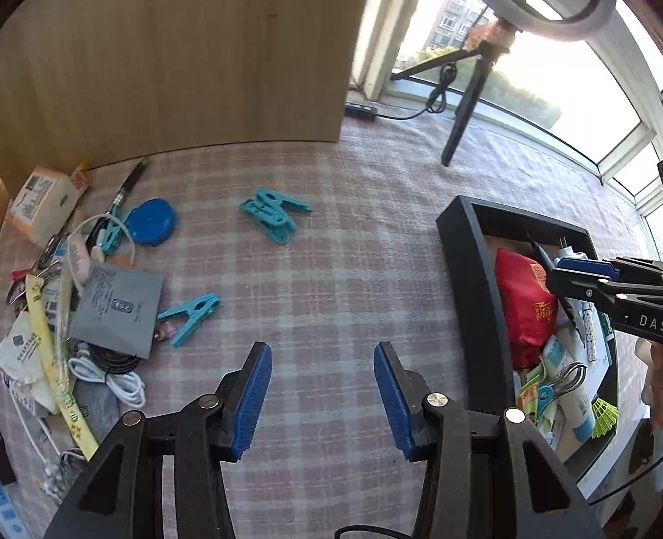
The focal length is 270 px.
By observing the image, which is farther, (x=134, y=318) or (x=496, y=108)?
(x=496, y=108)

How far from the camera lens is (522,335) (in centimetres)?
19.4

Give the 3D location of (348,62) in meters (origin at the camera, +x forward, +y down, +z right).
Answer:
(0.213, -0.205, 0.019)

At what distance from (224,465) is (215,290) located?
14.6 centimetres

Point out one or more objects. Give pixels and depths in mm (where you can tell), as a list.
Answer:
- blue round lid (150, 220): 207 mm
- wooden board (164, 61)
- grey card (114, 309): 160 mm
- tray (468, 260): 221 mm
- pen (126, 190): 220 mm
- white cable (114, 380)

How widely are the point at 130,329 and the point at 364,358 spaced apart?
18.9 centimetres

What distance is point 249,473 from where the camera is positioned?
0.529 feet

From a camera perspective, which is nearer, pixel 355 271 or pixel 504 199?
pixel 355 271

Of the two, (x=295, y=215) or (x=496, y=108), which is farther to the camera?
(x=496, y=108)

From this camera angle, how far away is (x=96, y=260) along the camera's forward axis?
0.186 metres

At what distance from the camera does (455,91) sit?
38.4cm

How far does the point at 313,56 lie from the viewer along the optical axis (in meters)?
0.203

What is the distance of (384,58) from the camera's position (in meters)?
0.279

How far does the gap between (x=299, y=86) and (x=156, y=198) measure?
18.5 cm

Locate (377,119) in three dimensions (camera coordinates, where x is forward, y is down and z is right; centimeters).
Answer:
(32.9, -20.4, 6.3)

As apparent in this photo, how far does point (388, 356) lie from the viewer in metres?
0.099

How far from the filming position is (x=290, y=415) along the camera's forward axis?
0.610 feet

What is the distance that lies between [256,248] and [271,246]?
0.014m
